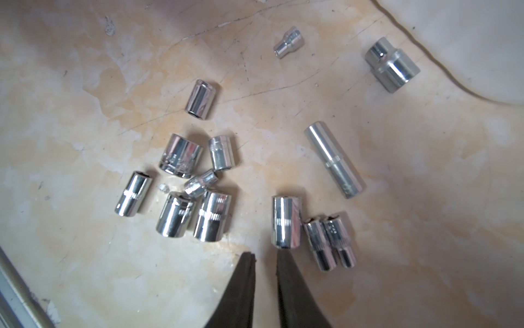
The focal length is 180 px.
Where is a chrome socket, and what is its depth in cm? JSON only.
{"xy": [348, 180], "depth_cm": 11.5}
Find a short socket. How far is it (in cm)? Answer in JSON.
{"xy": [139, 183], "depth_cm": 11.5}
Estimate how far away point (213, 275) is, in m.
0.114
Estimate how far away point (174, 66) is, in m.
0.134
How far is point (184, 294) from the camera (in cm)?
11.4
